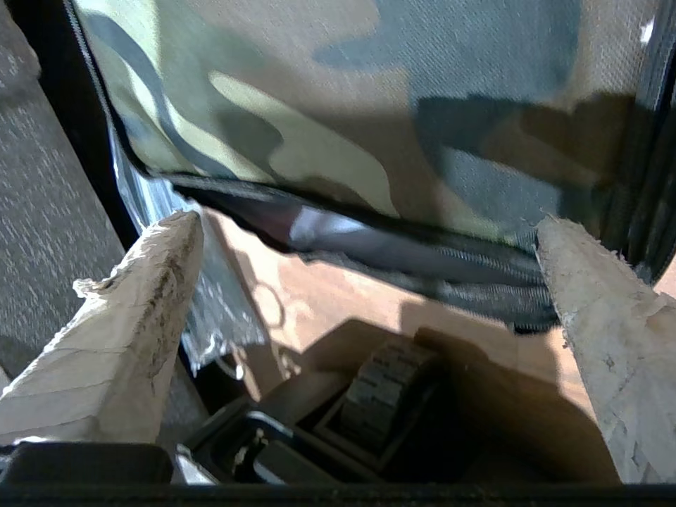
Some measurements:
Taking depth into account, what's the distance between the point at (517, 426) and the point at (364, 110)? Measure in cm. Roughly 42.4 cm
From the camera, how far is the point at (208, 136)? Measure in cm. Roughly 27.0 cm
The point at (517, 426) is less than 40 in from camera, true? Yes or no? Yes
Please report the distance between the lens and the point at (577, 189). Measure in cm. Roughly 16.6 cm
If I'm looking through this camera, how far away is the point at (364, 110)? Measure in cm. Roughly 19.9 cm
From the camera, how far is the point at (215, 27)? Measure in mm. Roughly 220 mm
